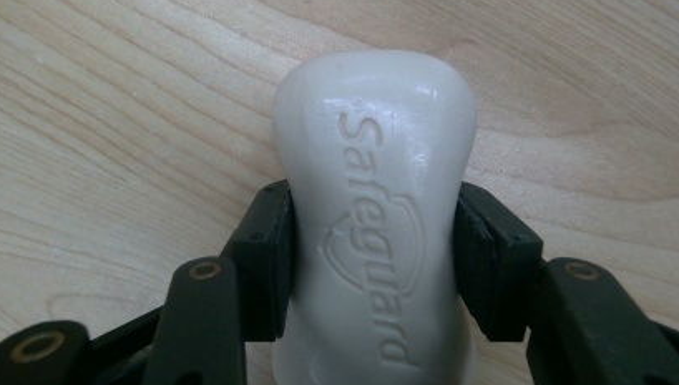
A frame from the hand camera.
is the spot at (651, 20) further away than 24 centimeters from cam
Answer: No.
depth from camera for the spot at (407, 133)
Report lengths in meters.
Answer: About 0.069 meters.
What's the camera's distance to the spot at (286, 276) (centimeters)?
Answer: 7.8 centimeters from the camera.
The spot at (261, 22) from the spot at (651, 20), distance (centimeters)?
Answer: ~11.8 centimeters
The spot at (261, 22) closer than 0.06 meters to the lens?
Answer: No.
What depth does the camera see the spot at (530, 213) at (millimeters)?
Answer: Close to 110 millimeters.
